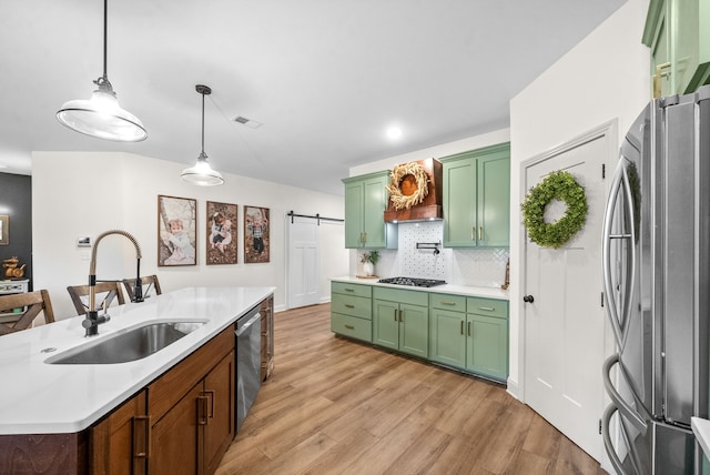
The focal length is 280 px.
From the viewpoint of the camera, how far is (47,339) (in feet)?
4.55

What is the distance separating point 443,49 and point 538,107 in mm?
969

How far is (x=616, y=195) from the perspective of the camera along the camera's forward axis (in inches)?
42.1

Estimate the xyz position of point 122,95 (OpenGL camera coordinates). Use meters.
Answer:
(-2.04, 1.24, -2.48)

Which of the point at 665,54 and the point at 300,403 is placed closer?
the point at 665,54

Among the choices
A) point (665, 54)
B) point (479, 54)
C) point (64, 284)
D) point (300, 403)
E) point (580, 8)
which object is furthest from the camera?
point (64, 284)

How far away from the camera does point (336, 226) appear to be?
714cm

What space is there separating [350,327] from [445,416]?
190 centimetres

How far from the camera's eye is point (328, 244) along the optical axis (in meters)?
6.89

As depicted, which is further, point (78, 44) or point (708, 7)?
point (78, 44)

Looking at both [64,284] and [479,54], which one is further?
[64,284]

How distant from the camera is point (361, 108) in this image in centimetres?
272

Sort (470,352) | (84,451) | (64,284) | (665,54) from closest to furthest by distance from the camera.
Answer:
(84,451) < (665,54) < (470,352) < (64,284)

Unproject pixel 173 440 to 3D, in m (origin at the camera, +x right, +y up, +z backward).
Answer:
(-0.76, -0.85, -1.19)

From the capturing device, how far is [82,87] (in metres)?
2.34

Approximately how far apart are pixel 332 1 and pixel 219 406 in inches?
93.3

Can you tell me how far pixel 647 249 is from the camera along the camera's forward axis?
929 mm

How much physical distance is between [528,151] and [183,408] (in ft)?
9.58

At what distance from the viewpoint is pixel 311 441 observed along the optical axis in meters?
1.96

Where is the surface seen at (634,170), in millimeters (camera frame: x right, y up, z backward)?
(1026, 247, -1037)

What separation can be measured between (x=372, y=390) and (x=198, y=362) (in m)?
1.78

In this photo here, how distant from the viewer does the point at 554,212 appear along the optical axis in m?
2.11

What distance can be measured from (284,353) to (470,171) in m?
3.13
